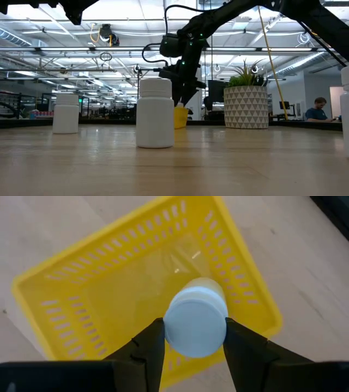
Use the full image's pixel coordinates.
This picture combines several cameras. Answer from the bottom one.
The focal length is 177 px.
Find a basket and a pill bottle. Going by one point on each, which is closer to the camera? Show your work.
Basket: pixel (136, 289), depth ≈ 17.0 cm
Pill bottle: pixel (197, 321), depth ≈ 9.1 cm
Depths: 9.1 < 17.0
Closer to the camera: pill bottle
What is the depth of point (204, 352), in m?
0.094
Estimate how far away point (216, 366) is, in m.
0.172
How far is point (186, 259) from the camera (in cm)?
16.6
